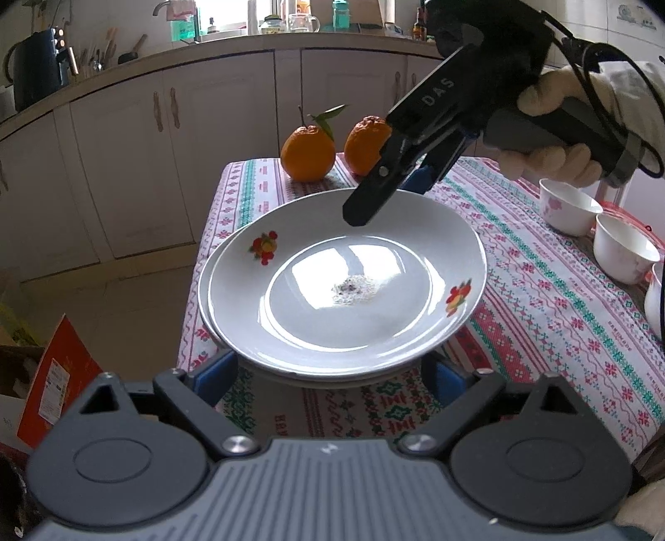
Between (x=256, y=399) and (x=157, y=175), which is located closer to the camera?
(x=256, y=399)

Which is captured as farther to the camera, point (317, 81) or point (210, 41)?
point (317, 81)

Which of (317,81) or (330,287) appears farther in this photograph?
(317,81)

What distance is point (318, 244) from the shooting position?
0.242 meters

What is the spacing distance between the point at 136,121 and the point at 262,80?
446 millimetres

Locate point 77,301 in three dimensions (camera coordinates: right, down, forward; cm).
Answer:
(-110.6, 9.2, 102.7)

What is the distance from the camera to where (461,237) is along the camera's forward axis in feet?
0.626

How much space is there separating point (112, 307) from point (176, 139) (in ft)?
2.274

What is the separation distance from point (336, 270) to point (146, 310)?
105.5 centimetres

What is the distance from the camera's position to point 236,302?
0.187 metres

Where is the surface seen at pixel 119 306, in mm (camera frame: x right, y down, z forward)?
(-831, 101, 1020)

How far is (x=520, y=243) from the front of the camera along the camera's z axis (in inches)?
12.55

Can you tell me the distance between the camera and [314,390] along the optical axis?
7.14 inches

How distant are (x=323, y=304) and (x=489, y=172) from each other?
49.6cm

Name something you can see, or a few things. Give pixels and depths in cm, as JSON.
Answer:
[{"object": "white plate", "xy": [345, 287], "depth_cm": 21.5}, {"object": "patterned tablecloth", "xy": [540, 299], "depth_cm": 24.3}]

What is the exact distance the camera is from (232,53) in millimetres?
738

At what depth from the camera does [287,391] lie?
0.589 ft

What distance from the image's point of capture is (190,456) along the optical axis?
53 millimetres
